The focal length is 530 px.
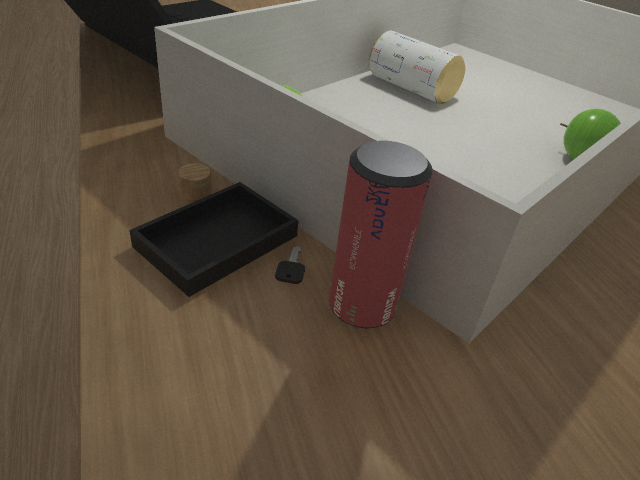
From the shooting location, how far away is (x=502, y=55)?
2.949 feet

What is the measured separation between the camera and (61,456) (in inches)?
38.02

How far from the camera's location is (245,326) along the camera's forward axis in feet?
1.286

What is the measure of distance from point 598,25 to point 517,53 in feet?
0.422

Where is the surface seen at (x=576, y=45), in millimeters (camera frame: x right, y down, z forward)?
(392, -297, 813)

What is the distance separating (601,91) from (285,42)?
50.0 centimetres

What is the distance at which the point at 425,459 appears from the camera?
32.3 centimetres

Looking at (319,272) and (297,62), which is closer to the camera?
(319,272)

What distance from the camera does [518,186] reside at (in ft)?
1.903

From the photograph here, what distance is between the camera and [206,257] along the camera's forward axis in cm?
44.3

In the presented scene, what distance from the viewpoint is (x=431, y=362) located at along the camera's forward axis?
382 mm

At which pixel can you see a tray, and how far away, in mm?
(213,237), 464 mm

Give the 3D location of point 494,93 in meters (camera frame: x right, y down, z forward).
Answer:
(0.257, -0.215, 0.782)

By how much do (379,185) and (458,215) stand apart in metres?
0.071

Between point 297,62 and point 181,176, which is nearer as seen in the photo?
point 181,176

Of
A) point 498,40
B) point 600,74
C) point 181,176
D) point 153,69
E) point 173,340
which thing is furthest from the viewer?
point 498,40

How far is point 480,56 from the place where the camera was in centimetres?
90.6

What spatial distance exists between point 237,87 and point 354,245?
0.205 m
